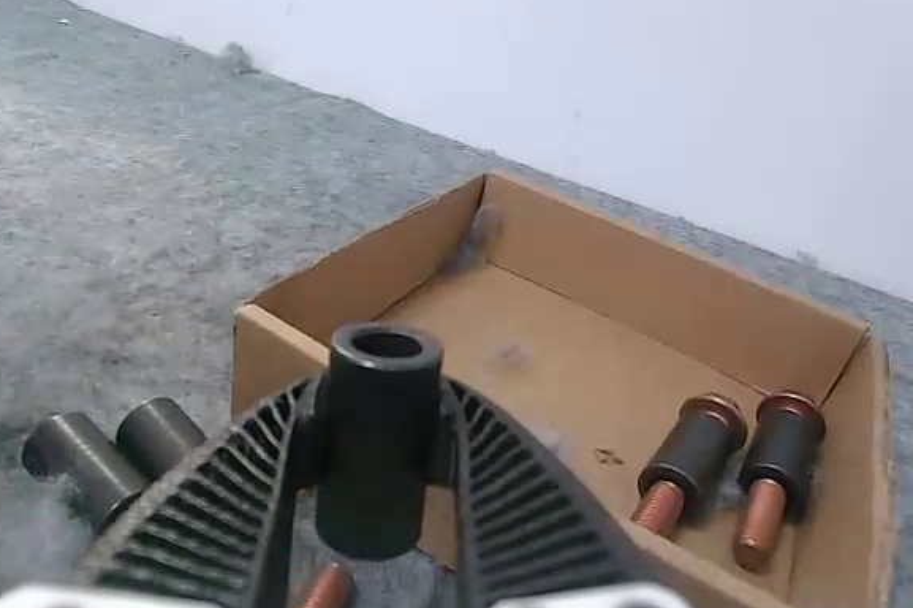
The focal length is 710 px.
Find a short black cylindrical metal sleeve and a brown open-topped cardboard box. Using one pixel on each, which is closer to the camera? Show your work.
Short black cylindrical metal sleeve: pixel (377, 448), depth ~ 11.1 cm
Brown open-topped cardboard box: pixel (328, 315), depth ~ 23.1 cm
Depths: 11.1 < 23.1
Closer: short black cylindrical metal sleeve
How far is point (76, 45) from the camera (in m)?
0.482
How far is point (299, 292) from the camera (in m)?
0.213
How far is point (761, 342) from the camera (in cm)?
25.9
